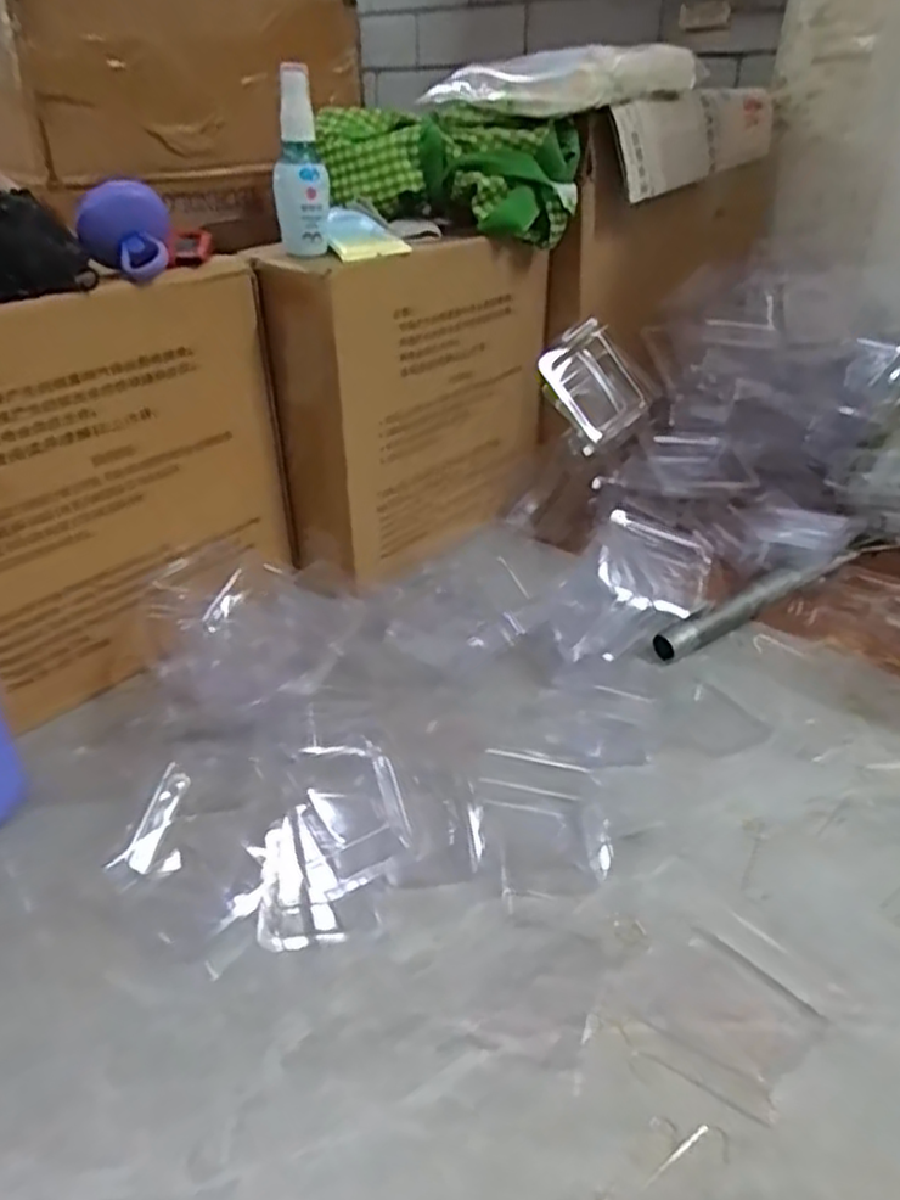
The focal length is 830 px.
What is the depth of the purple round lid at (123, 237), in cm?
54.9
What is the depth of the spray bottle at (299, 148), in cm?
61.1
